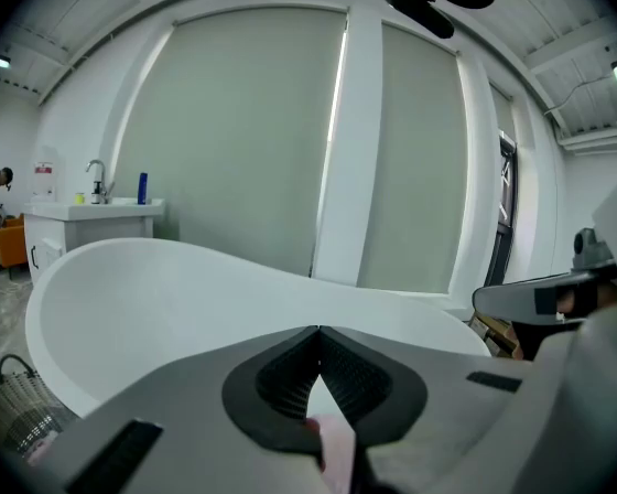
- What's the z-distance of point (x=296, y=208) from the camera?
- 86.4 centimetres
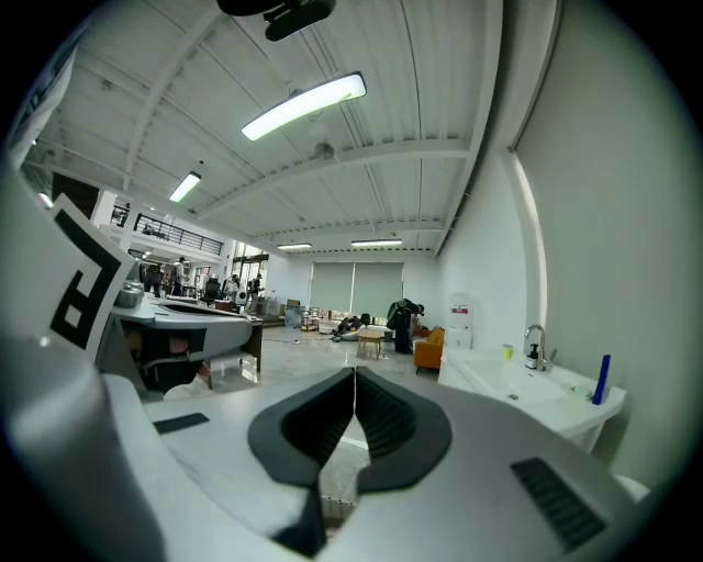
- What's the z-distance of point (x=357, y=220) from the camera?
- 354.5 centimetres
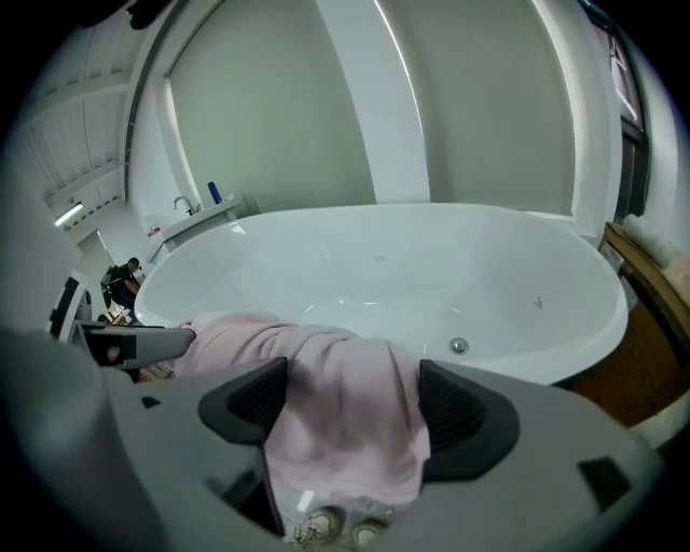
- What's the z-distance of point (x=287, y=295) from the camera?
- 79.2 centimetres
